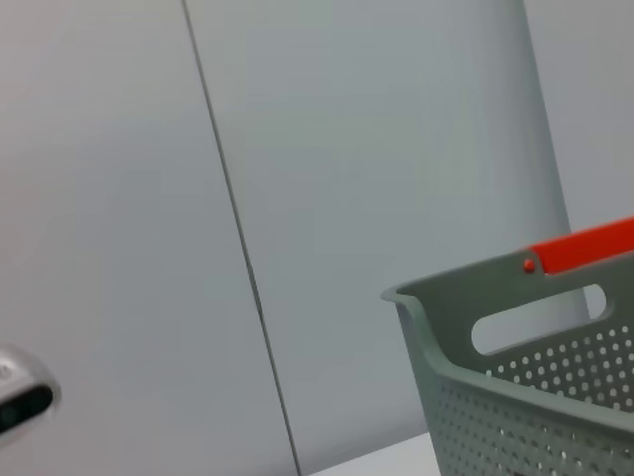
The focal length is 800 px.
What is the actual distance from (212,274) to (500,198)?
0.330m

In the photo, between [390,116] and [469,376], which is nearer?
[469,376]

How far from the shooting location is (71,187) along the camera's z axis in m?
0.768

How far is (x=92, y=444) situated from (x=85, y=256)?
17.8 centimetres

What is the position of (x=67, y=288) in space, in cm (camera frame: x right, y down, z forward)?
(-23.4, 4.7, 76.9)

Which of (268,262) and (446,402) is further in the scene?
(268,262)

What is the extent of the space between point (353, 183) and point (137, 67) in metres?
0.244

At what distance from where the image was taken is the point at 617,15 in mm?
731

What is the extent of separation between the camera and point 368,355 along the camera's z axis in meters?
0.855

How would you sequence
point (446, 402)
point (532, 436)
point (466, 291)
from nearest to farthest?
1. point (532, 436)
2. point (446, 402)
3. point (466, 291)

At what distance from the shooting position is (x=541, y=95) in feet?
2.944

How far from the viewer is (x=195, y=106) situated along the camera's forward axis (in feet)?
2.617

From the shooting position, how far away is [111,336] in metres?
0.780

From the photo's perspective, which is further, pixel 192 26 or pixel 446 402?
pixel 192 26

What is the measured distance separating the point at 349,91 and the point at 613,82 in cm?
26.0

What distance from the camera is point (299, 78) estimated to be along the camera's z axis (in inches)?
32.55

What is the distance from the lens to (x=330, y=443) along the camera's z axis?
84.3 centimetres

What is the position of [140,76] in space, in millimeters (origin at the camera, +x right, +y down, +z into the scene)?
(-169, -155, 782)

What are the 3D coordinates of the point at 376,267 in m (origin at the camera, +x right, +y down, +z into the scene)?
(0.063, 0.031, 0.856)

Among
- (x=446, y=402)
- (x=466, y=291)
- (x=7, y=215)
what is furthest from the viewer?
(x=7, y=215)

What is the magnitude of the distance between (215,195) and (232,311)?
11.8 centimetres

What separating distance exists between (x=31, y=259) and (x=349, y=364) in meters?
0.332

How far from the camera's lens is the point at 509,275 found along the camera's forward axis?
56.3 cm
